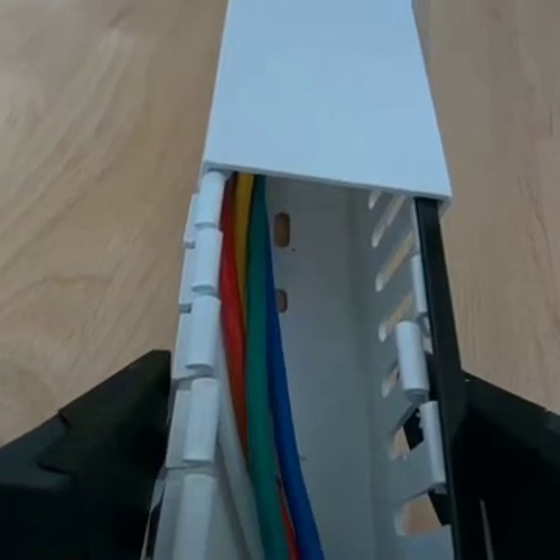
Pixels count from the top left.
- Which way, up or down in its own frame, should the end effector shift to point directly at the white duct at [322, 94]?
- The gripper should go up.
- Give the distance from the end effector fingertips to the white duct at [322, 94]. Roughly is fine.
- My estimate: 6 cm.
